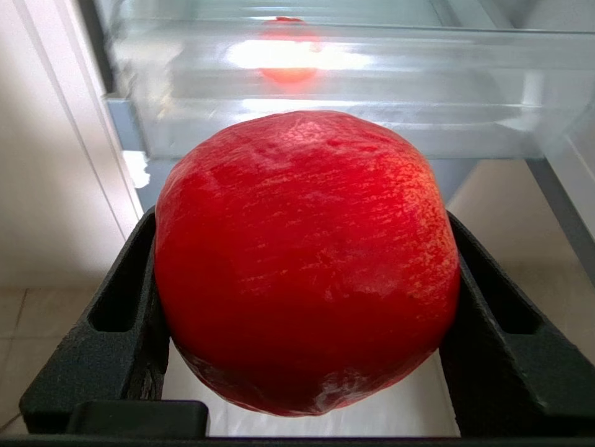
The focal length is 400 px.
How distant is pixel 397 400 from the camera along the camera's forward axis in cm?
111.8

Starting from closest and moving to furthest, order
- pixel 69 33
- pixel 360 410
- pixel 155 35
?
pixel 155 35 → pixel 69 33 → pixel 360 410

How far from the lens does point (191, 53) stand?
326 mm

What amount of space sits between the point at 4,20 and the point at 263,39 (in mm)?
429

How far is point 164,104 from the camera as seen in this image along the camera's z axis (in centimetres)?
36.2

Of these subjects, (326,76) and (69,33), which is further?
(69,33)

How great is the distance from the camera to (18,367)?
1.052 meters

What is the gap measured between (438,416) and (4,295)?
1298mm

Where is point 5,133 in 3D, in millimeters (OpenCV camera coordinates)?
(-516, -158, 663)

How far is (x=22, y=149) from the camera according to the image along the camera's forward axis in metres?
0.698

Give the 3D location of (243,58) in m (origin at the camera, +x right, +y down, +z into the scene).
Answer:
(-0.047, -0.142, 0.340)

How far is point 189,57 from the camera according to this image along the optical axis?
32.9 cm

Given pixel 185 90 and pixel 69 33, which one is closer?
pixel 185 90

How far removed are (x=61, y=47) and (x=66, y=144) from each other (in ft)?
0.673

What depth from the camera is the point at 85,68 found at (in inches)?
23.29

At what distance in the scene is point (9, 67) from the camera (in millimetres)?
567

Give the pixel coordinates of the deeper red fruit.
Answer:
[304,261]

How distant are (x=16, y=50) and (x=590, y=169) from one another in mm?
724
